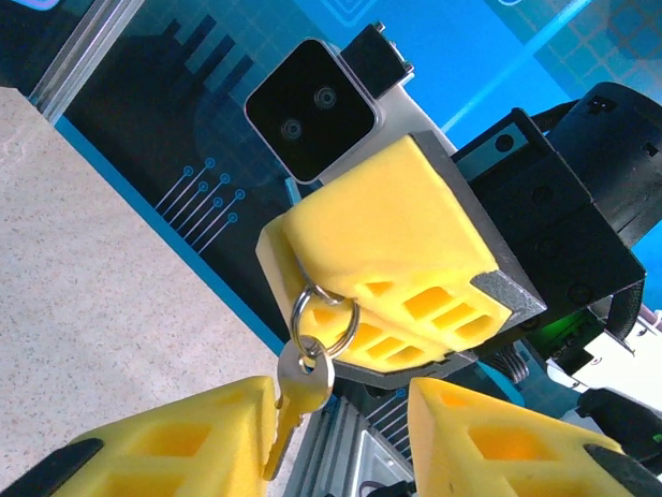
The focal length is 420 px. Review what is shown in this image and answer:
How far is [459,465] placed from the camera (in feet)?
0.200

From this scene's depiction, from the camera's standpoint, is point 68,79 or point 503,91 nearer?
point 503,91

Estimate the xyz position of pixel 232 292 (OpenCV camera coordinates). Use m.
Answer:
(-0.176, 0.078, 0.748)

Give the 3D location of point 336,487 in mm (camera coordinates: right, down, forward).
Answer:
(8, 333, 580)

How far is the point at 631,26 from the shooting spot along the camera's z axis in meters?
0.561

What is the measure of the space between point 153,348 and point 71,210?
9.01 inches

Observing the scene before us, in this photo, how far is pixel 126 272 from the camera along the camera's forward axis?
569mm

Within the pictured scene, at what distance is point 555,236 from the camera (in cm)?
12.1

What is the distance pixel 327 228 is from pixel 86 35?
784mm

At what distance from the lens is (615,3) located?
1.833 feet

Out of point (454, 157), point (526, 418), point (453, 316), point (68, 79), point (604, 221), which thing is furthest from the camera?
point (68, 79)

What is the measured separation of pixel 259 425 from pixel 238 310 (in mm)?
661

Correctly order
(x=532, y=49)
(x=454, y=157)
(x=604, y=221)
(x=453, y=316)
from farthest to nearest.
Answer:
(x=532, y=49) → (x=454, y=157) → (x=604, y=221) → (x=453, y=316)

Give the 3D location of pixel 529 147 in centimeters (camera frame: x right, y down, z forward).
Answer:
(6.4, -3.3, 13.3)

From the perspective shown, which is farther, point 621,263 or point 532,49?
point 532,49

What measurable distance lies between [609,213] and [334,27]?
56.7 centimetres

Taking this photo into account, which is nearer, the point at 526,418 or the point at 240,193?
the point at 526,418

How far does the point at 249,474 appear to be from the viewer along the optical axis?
0.249 ft

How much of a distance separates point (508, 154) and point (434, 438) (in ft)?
0.322

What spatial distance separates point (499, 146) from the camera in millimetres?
138

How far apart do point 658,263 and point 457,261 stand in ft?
2.390

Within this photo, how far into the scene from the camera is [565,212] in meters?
0.120

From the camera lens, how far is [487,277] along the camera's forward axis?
8.2cm
